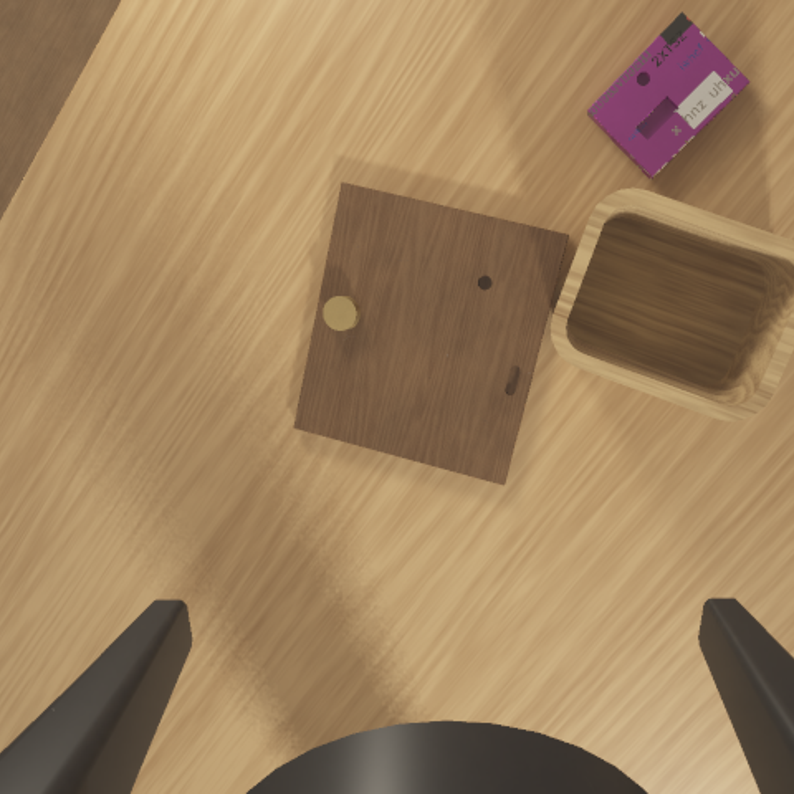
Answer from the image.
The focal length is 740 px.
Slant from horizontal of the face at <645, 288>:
0°
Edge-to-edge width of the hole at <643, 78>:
8 mm
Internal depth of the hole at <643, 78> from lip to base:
6 mm
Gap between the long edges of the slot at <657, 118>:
10 mm
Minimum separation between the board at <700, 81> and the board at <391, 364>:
59 mm
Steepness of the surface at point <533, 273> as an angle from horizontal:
0°
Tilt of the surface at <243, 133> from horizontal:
0°
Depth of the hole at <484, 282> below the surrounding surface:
5 mm
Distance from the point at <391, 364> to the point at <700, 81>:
257 mm
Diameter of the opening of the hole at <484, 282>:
9 mm
